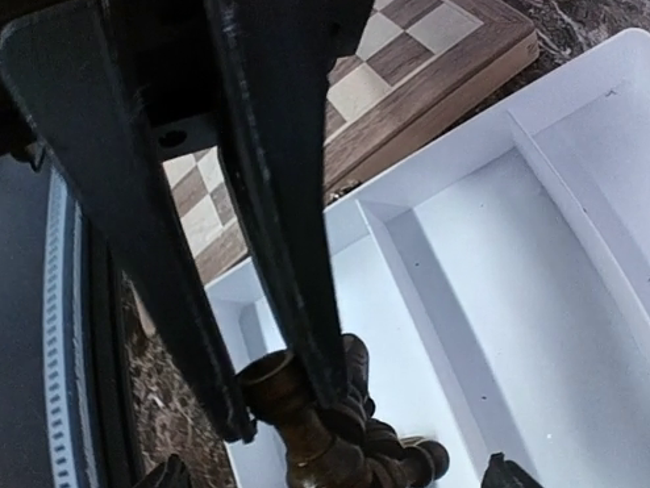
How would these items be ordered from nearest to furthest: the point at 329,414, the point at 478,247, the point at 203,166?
1. the point at 329,414
2. the point at 478,247
3. the point at 203,166

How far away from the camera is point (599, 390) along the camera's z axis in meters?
0.154

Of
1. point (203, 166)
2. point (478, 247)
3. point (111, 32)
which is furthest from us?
point (203, 166)

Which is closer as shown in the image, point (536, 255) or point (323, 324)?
point (323, 324)

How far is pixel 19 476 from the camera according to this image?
1.071ft

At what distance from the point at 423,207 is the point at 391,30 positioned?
111 millimetres

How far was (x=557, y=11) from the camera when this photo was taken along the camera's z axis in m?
0.224

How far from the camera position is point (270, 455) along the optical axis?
0.206m

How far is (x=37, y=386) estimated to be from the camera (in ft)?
1.138

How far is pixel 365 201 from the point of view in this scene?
20.9cm

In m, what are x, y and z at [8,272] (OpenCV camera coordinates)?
(-0.379, 0.031, 0.449)

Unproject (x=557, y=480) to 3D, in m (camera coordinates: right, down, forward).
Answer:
(0.095, 0.096, 0.150)

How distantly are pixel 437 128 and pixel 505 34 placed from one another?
0.064m

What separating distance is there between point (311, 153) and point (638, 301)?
0.146 m

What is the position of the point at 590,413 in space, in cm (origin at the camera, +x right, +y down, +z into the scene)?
(10.8, 6.9, 15.3)

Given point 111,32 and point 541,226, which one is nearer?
point 111,32

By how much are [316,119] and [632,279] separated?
0.539ft

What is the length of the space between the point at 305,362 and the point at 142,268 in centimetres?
3.0

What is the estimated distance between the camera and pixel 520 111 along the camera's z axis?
0.612ft

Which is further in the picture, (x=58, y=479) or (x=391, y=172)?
(x=58, y=479)

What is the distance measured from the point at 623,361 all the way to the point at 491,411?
60mm

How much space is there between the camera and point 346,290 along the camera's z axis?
0.228 meters

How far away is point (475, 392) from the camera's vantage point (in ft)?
0.591
